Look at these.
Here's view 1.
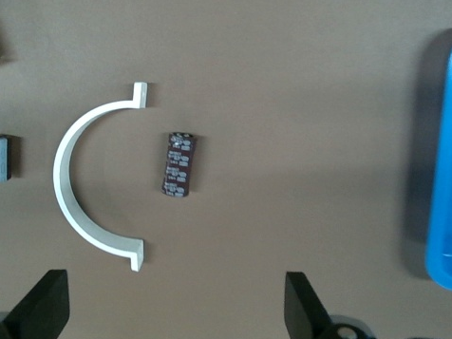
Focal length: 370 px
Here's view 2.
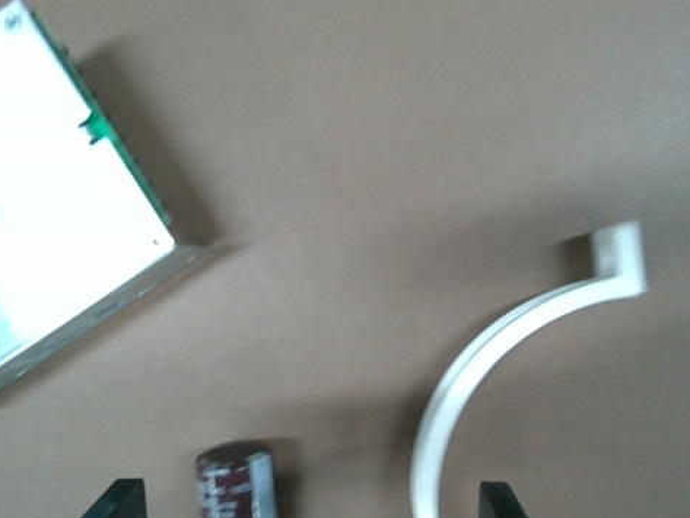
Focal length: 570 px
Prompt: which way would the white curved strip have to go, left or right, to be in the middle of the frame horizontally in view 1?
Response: right

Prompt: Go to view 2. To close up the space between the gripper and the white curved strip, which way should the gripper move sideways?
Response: right

